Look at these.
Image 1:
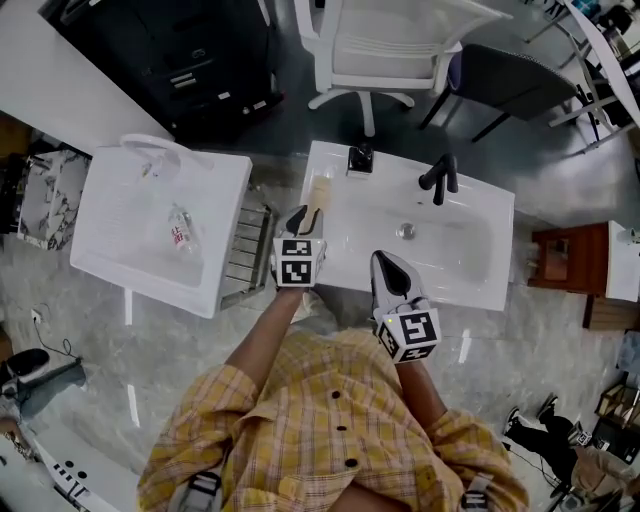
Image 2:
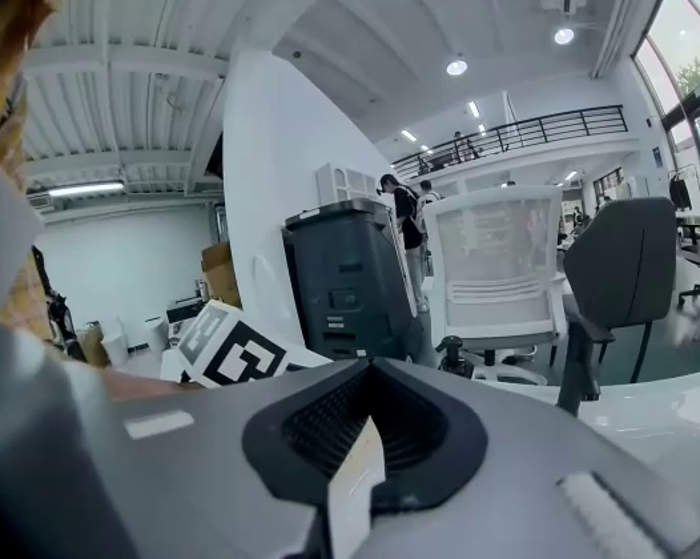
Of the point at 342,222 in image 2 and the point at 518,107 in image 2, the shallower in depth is the point at 342,222 in image 2.
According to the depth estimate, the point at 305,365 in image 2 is 0.551 metres from the camera.
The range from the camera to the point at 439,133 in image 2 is 4.701 metres.
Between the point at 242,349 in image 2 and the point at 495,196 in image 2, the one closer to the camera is the point at 242,349 in image 2.
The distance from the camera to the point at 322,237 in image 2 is 1.012 metres.
